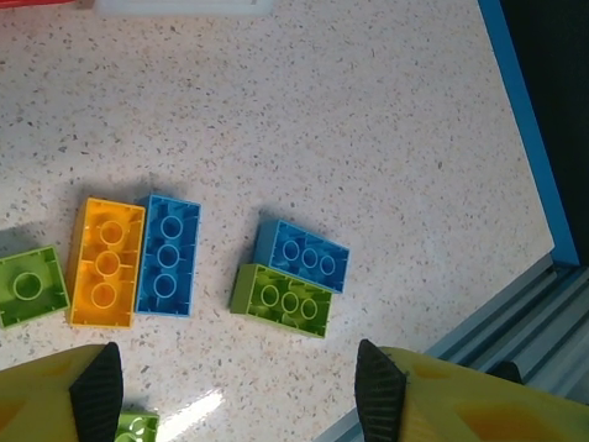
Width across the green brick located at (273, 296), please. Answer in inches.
1.3 inches.

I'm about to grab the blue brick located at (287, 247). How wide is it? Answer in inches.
1.2 inches.

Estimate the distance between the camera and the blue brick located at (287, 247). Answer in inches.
12.4 inches.

